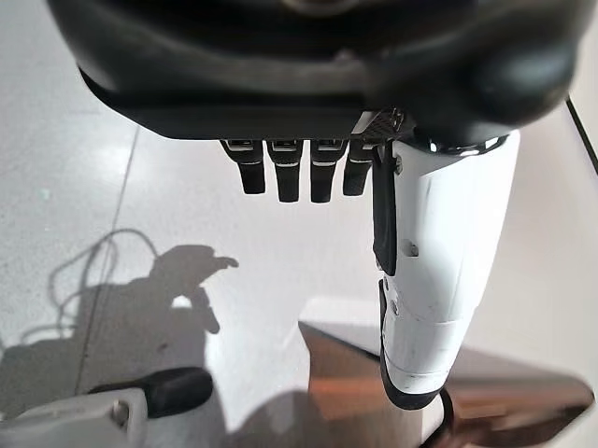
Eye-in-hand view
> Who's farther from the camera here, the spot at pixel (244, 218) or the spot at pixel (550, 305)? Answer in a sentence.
The spot at pixel (550, 305) is farther.
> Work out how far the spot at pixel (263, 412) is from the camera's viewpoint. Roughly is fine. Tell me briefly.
527 millimeters from the camera.
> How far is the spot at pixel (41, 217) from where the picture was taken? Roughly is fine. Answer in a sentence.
It's roughly 488 millimeters from the lens.
